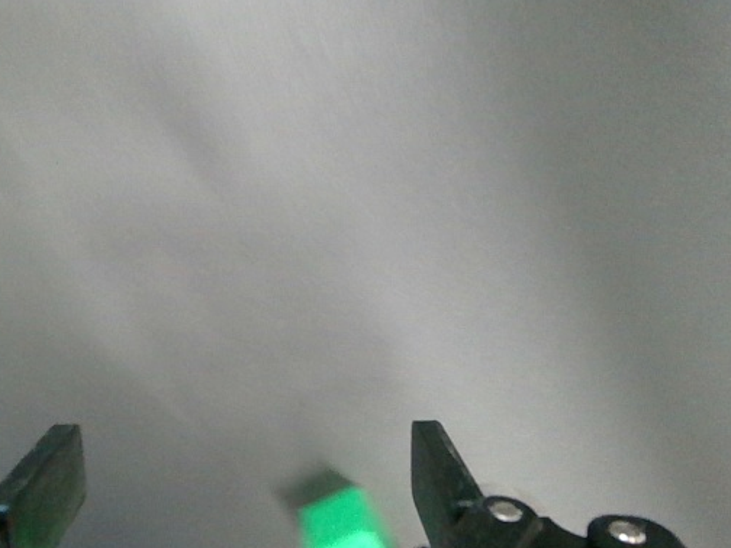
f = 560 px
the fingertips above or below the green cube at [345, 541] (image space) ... Above.
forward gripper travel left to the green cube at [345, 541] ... 11.4 centimeters.
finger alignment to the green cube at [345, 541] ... Right 4.2 centimeters, down 9.9 centimeters.
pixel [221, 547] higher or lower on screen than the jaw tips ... Lower.
